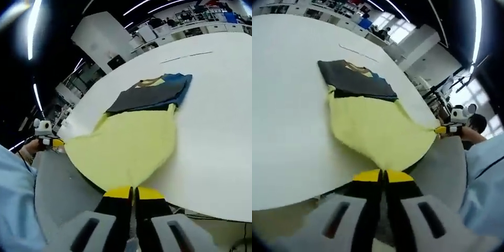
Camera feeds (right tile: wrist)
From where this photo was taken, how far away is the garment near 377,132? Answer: approx. 25.1 cm
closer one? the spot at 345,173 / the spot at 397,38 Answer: the spot at 345,173
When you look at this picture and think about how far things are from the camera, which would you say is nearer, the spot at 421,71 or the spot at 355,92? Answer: the spot at 355,92
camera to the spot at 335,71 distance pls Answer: approx. 29.6 cm
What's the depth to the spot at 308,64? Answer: approx. 24.7 cm
